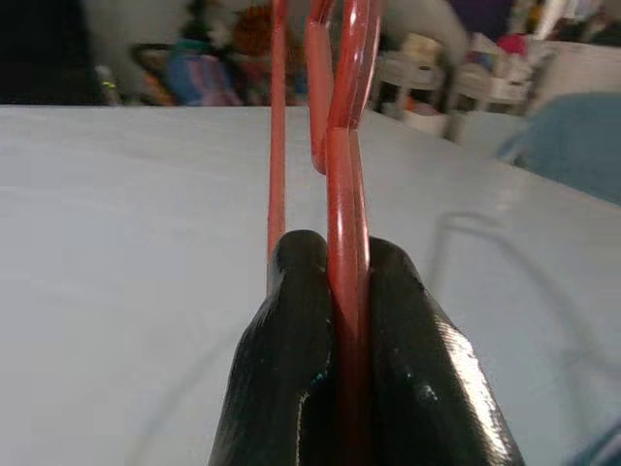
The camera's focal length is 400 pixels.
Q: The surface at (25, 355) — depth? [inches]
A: ~8.2 inches
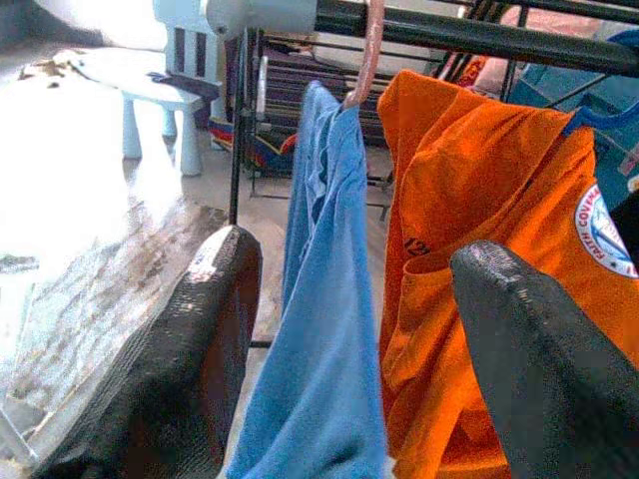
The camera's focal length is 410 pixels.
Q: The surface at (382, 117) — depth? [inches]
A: ~17.3 inches
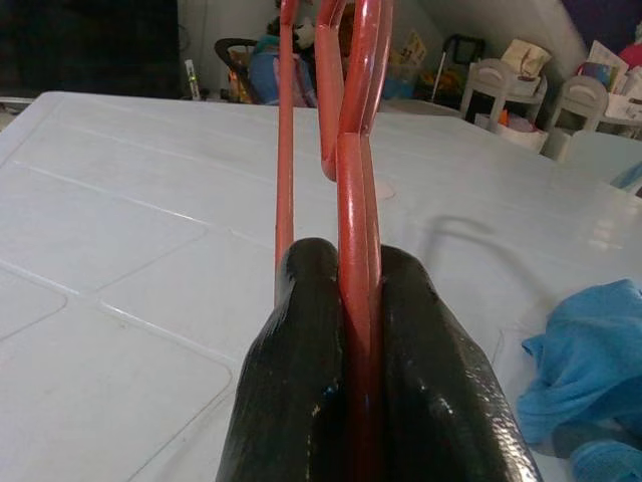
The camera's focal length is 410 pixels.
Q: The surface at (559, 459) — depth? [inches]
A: ~7.0 inches
